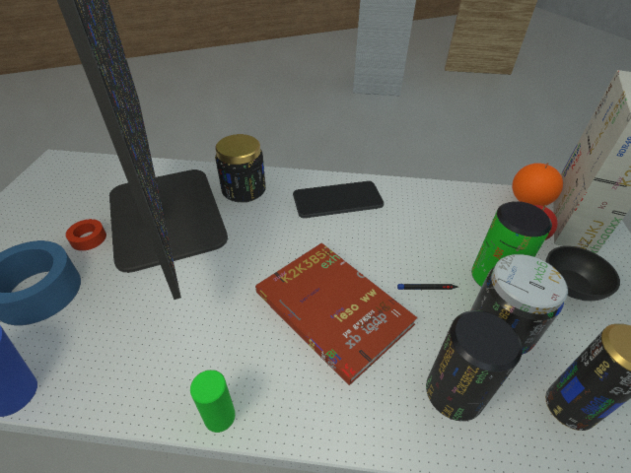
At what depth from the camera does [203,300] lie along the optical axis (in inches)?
21.80

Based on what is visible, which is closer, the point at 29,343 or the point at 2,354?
the point at 2,354

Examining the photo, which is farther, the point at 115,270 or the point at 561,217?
the point at 561,217

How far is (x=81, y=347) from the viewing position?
500 mm

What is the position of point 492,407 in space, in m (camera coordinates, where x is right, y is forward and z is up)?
(0.201, 0.452, -0.194)

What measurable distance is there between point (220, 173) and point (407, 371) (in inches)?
16.78

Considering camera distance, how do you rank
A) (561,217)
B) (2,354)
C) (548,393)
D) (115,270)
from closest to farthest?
(2,354) → (548,393) → (115,270) → (561,217)

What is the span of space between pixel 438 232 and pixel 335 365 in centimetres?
30.4

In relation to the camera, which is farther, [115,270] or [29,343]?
[115,270]

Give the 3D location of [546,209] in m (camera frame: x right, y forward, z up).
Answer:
(0.358, 0.618, 0.042)

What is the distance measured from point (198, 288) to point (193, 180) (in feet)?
0.812

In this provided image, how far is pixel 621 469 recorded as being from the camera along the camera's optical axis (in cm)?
40.8

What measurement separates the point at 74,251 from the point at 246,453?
41.4cm

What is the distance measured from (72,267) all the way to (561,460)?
0.638 meters

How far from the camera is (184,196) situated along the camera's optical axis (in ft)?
2.295

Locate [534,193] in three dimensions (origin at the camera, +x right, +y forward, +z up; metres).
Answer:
(0.365, 0.665, 0.071)

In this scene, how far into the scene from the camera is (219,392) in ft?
1.256

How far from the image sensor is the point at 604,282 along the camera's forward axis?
566mm

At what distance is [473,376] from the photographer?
1.219 feet

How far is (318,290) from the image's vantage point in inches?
21.58

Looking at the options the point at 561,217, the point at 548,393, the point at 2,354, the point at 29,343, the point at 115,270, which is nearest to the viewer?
the point at 2,354

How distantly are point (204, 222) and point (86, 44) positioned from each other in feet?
1.347

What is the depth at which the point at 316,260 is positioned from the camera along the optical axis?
0.587 m
